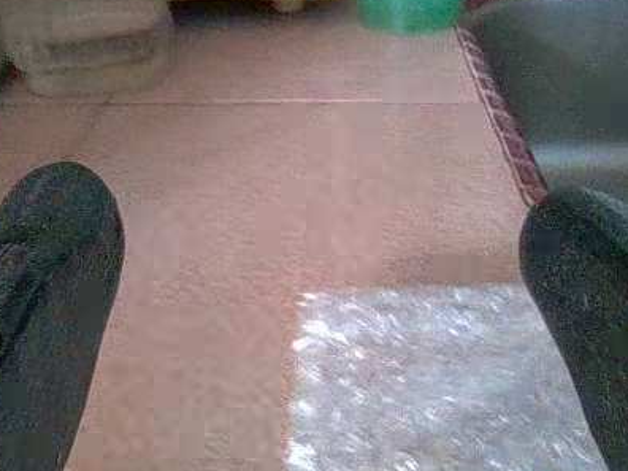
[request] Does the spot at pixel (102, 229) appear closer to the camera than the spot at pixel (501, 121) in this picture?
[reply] Yes.
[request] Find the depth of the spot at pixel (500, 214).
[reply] 23.0 cm.
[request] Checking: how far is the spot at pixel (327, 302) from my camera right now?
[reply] 17.7 cm.
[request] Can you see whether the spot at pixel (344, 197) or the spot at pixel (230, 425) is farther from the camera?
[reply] The spot at pixel (344, 197).
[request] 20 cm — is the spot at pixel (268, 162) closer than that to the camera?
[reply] No.
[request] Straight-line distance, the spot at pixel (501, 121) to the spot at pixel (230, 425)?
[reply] 18.1 cm.
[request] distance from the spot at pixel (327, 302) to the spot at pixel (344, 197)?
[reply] 7.1 cm.
